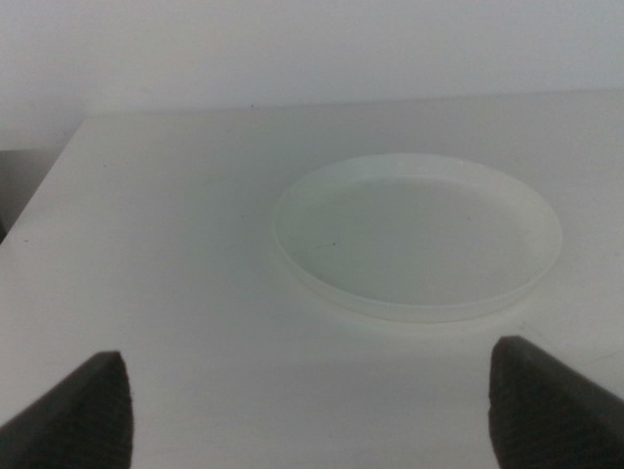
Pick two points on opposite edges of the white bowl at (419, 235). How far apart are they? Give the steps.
Actual size ≈ 18.4 cm
Edge pixels: (276, 237), (561, 237)
Size in the image = 561 - 276 = 285 px
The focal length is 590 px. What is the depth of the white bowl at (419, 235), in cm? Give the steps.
Distance = focal length × actual size / size in the image = 590 × 18.4 / 285 = 38.1 cm
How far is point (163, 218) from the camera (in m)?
0.445
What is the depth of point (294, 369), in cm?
31.0
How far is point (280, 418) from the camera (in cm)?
28.3
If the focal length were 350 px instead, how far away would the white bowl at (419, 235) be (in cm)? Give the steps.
Distance = focal length × actual size / size in the image = 350 × 18.4 / 285 = 22.6 cm
